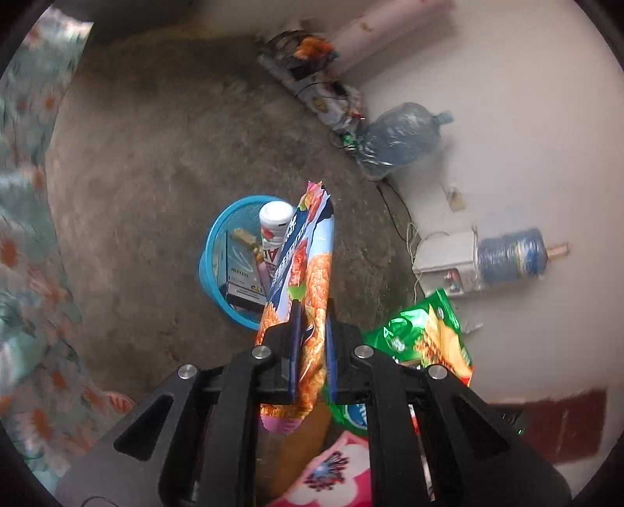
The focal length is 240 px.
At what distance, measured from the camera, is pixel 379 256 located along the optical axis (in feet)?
3.414

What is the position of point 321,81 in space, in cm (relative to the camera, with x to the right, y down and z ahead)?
(3.3, -69.2, 82.6)

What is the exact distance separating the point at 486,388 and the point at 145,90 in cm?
326.3

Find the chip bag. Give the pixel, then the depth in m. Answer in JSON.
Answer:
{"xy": [425, 339], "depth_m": 0.260}

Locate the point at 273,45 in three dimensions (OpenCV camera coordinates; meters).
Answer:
(-0.149, -0.755, 0.645)

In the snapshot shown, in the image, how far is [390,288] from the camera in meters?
1.065

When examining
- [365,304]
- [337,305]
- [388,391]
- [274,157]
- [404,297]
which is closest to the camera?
[388,391]

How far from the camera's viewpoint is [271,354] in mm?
76

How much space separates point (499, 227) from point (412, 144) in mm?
717

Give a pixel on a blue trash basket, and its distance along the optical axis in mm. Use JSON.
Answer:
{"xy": [213, 250], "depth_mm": 367}

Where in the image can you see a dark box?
(242, 269)

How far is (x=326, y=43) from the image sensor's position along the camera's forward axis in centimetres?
69.3

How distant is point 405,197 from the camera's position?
50.63 inches

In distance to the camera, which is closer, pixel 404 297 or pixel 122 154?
pixel 122 154

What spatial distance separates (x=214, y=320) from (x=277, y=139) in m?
0.611

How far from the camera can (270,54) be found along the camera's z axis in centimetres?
67.3

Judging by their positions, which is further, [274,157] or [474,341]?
[474,341]

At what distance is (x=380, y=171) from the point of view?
3.473 feet

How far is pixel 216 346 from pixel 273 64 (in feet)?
3.280

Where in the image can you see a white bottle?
(275,222)

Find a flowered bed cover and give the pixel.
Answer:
(27, 234)

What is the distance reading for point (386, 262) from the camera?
3.526 ft
